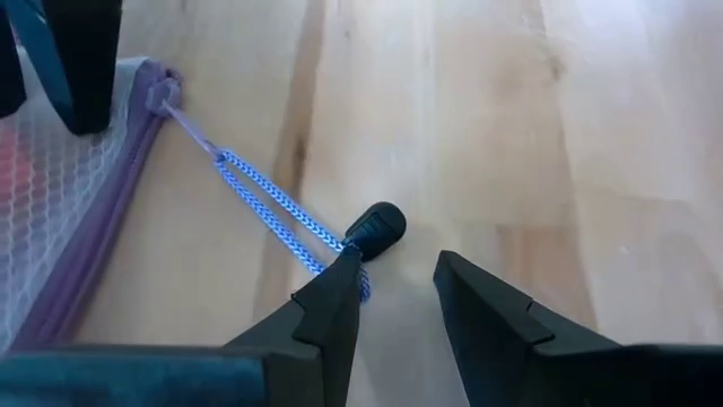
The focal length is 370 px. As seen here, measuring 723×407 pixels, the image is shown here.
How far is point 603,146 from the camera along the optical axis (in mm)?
129

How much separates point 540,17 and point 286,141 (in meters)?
0.115

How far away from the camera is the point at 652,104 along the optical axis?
133 mm

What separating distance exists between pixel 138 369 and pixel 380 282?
8.3 cm

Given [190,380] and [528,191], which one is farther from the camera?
[528,191]

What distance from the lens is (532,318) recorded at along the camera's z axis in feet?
0.218

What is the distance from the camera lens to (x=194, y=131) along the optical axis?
0.132 m

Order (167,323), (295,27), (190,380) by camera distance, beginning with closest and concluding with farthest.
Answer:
(190,380) → (167,323) → (295,27)

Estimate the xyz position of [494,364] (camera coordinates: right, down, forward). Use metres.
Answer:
(0.025, 0.031, 0.071)

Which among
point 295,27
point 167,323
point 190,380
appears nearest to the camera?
point 190,380

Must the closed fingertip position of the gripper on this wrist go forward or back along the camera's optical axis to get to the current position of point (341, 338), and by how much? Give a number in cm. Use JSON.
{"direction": "back", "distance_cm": 3.9}

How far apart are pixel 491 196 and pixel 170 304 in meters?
0.109

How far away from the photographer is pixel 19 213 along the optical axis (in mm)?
108

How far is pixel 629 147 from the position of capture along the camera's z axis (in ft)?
0.420

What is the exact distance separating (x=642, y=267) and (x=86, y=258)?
0.174 metres

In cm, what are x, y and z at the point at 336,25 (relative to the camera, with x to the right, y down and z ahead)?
(-1.1, -7.4, 14.8)

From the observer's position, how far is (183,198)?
125 mm

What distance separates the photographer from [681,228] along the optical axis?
117 millimetres

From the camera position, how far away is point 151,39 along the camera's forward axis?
0.146 meters

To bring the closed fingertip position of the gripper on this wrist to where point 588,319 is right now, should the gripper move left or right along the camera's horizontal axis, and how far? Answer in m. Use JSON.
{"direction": "right", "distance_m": 0.057}

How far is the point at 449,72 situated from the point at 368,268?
8.1 centimetres

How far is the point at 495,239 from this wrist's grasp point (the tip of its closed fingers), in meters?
0.034

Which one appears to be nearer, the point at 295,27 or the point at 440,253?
the point at 440,253

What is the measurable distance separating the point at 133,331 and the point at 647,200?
170mm

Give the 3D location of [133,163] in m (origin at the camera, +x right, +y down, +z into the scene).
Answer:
(-0.080, -0.015, 0.126)

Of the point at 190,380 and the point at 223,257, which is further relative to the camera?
the point at 223,257

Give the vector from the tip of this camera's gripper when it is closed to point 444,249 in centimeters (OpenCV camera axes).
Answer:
(1.6, -0.6, 0.7)
